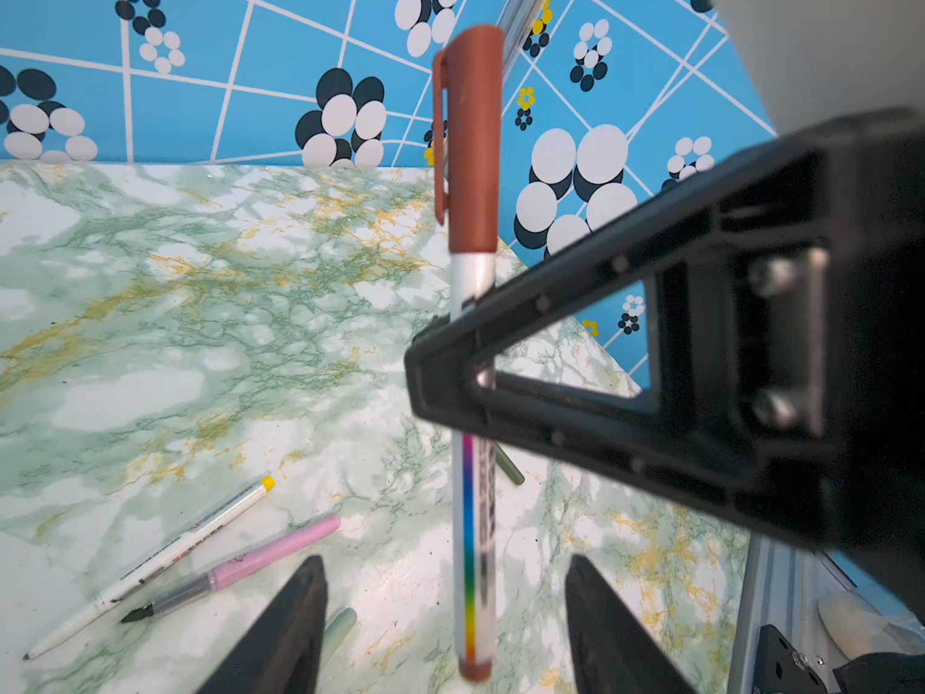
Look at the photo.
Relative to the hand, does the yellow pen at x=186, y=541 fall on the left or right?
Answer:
For the yellow pen at x=186, y=541, it's left.
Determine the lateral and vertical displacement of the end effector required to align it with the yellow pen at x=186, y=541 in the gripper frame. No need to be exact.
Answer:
Move 15 cm left and 12 cm down.
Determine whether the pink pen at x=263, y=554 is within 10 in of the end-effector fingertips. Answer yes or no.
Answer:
Yes.
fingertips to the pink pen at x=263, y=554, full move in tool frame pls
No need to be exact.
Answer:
It's 11 cm left, 14 cm down and 11 cm forward in the gripper's frame.
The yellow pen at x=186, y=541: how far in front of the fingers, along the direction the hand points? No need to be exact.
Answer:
About 10 cm along the axis.
